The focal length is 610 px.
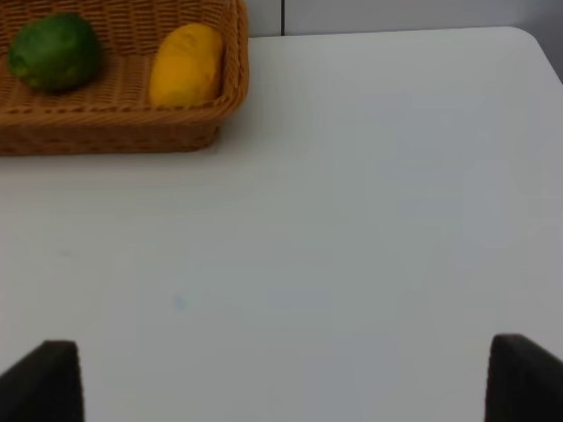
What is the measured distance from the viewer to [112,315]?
1.379 ft

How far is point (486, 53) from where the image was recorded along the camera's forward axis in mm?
637

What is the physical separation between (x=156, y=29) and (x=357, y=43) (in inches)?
8.15

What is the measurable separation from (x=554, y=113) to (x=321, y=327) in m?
0.317

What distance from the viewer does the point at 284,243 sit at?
1.524 ft

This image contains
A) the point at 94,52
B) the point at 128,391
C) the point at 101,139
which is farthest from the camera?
the point at 94,52

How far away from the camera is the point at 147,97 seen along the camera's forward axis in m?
0.572

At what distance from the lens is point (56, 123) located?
467 mm

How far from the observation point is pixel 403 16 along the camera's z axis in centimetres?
65.6

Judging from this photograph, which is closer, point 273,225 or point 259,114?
point 273,225

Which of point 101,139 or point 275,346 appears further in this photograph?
point 101,139

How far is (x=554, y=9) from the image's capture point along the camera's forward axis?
2.170 ft

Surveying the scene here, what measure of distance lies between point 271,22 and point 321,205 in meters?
0.255

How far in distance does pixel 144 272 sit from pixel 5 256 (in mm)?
106

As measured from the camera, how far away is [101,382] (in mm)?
386

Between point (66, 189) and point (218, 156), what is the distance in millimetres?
128

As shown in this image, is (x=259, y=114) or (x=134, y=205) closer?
(x=134, y=205)

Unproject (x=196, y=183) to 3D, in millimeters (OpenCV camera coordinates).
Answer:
(-71, -23, 510)

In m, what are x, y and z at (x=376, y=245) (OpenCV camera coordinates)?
(0.071, 0.026, 0.463)

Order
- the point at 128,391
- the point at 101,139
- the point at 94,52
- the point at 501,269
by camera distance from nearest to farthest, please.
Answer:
the point at 128,391 < the point at 501,269 < the point at 101,139 < the point at 94,52

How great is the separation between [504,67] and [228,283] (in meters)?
0.369

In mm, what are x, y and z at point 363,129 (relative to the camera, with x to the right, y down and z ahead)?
(73, -73, 556)

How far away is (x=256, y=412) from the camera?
37.3cm
